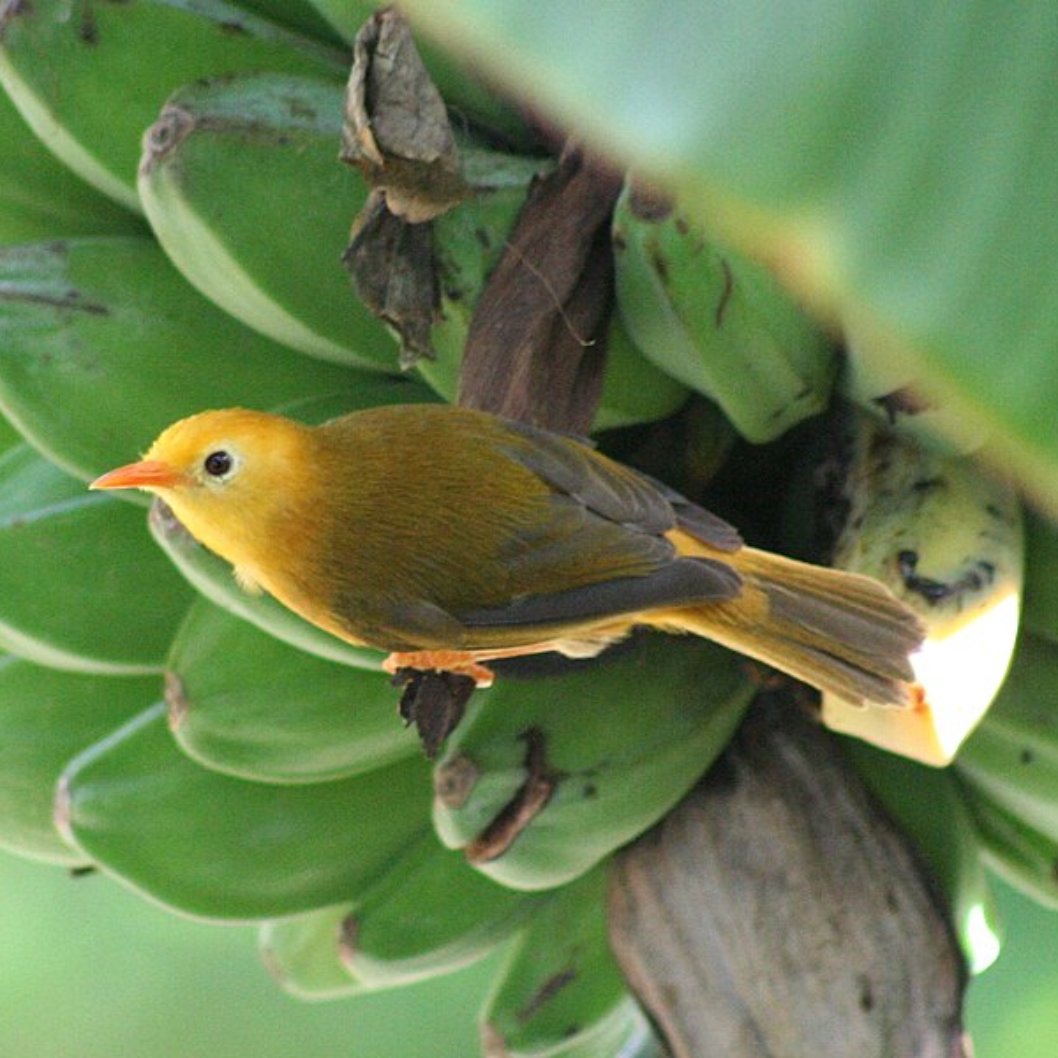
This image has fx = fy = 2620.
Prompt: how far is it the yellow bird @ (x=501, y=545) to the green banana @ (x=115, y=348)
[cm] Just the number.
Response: 8

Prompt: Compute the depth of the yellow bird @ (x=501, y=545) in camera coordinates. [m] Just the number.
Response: 0.46

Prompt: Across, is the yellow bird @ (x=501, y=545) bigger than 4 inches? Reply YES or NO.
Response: NO

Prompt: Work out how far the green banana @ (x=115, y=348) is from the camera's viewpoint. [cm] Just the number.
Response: 43

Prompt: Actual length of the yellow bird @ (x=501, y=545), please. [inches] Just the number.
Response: 5

